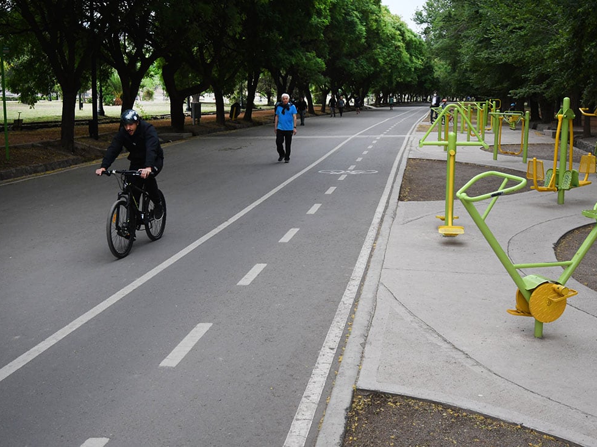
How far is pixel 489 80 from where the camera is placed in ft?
120

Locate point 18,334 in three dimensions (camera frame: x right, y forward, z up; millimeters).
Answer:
(-2379, 6107, -946)

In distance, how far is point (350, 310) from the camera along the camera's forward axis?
259 inches

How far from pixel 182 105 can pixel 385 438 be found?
31.0 m

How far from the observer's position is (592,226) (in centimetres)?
1039

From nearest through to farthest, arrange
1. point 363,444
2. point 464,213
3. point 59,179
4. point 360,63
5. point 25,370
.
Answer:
point 363,444 < point 25,370 < point 464,213 < point 59,179 < point 360,63

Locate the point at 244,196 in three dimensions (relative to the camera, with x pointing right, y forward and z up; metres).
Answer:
(-1.01, 13.52, 0.51)

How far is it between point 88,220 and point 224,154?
11314 mm

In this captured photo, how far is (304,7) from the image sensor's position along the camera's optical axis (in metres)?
33.2

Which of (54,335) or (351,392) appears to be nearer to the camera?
(351,392)

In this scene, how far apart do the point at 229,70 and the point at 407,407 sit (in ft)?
118

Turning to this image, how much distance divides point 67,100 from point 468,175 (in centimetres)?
1256

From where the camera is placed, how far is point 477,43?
34.2 m

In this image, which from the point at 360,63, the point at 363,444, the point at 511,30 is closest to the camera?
the point at 363,444

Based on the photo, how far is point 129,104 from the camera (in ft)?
92.3

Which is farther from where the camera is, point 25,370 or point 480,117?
point 480,117

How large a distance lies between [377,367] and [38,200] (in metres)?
10.1

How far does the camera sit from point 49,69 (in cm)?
3209

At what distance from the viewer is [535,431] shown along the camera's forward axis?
414 cm

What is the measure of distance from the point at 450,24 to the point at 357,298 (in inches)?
1572

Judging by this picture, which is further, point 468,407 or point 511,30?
point 511,30

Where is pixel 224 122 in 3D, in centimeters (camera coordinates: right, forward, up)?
(-397, 3813, 541)

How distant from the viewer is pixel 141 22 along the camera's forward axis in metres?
27.5
